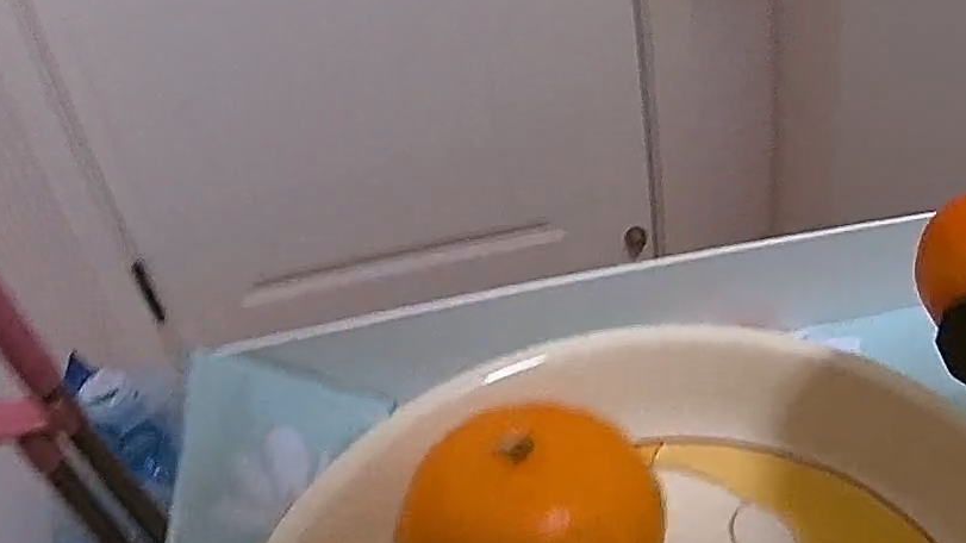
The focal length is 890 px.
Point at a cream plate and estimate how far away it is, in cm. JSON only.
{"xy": [777, 392], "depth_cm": 23.2}
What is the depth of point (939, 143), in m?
0.762
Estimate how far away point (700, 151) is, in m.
1.219
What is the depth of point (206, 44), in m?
1.034
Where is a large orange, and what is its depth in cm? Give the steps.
Position in the image: (531, 526)
Edge pixels: (398, 531), (664, 531)
Size in the image = 664 - 398 = 266 px
True size: about 6.0 cm
Depth = focal length * true size / size in the image = 890 * 6.0 / 266 = 20.1 cm
